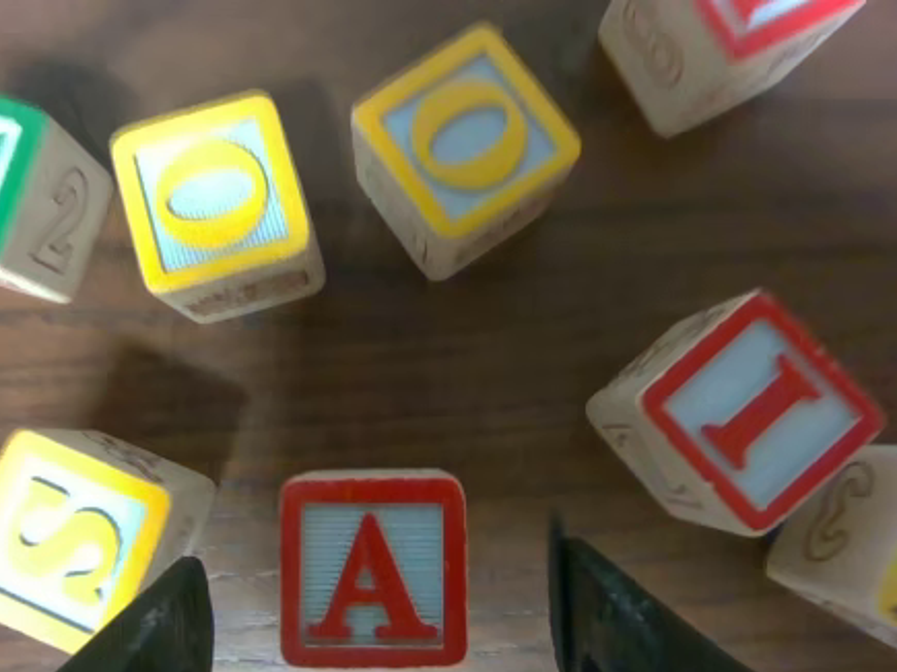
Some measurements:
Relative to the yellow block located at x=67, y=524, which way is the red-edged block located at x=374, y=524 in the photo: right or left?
Right.

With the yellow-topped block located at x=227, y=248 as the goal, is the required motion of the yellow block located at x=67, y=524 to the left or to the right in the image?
Right.

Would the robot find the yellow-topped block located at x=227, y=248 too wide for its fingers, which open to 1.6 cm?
Yes.

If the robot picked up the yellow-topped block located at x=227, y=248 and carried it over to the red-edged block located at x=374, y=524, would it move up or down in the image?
Down.

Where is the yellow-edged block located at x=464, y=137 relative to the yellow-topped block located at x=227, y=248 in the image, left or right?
Right.

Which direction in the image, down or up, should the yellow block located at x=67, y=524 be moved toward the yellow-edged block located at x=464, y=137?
Up.

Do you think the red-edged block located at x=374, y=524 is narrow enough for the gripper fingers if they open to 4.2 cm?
Yes.

